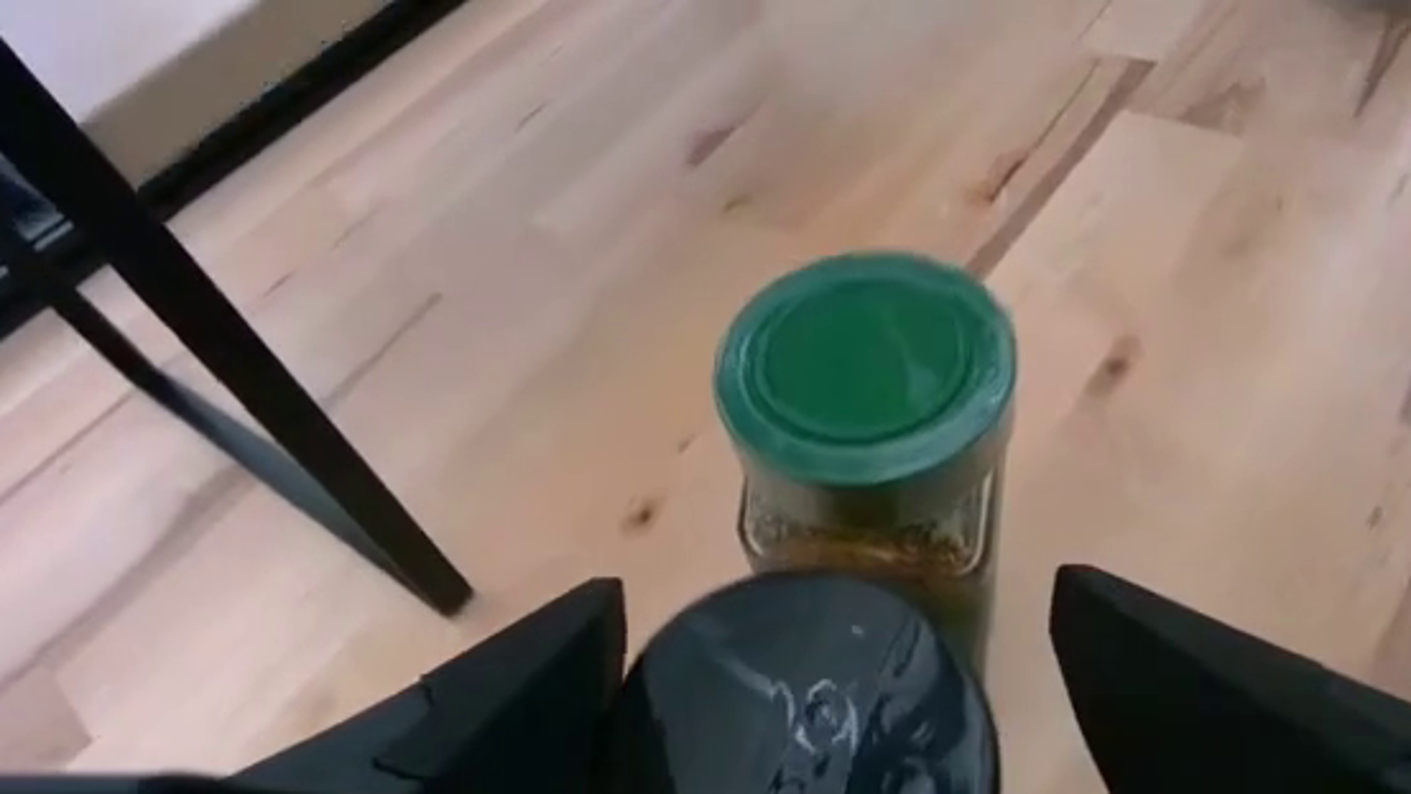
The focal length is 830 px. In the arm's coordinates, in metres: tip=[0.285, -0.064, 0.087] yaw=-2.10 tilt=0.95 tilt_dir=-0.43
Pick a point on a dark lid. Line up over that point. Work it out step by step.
Dark lid: pixel (799, 756)
Where the gripper would land: (833, 612)
Gap right in the picture ≈ -0.003 m
Gap up in the picture ≈ -0.023 m
Picture right, in the arm's axes = (cos(yaw), sin(yaw)) = (cos(-2.10), sin(-2.10)) = (-0.505, -0.863)
Picture up, in the arm's axes = (-sin(yaw), cos(yaw)) = (0.863, -0.505)
Move = gap right × picture right + gap up × picture up = -0.003 × (-0.505, -0.863) + (-0.023) × (0.863, -0.505) = (-0.018, 0.014) m
Goal = tip + move = (0.285, -0.064) + (-0.018, 0.014) = (0.267, -0.050) m
Length of the move = √((-0.018)² + 0.014²) = 0.023 m
Lined up before the move (within 0.02 m)? 0.023 ≥ 0.02, so no
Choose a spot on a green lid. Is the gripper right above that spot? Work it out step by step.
Green lid: pixel (868, 412)
Where the gripper would land: (833, 612)
Gap right in the picture ≈ 0.007 m
Gap up in the picture ≈ 0.025 m
Picture right, in the arm's axes = (cos(yaw), sin(yaw)) = (cos(-2.10), sin(-2.10)) = (-0.505, -0.863)
Picture up, in the arm's axes = (-sin(yaw), cos(yaw)) = (0.863, -0.505)
Move = gap right × picture right + gap up × picture up = 0.007 × (-0.505, -0.863) + 0.025 × (0.863, -0.505) = (0.018, -0.019) m
Goal = tip + move = (0.285, -0.064) + (0.018, -0.019) = (0.303, -0.083) m
Length of the move = √(0.018² + (-0.019)²) = 0.026 m
Lined up (within 0.02 m)? 0.026 ≥ 0.02, so no
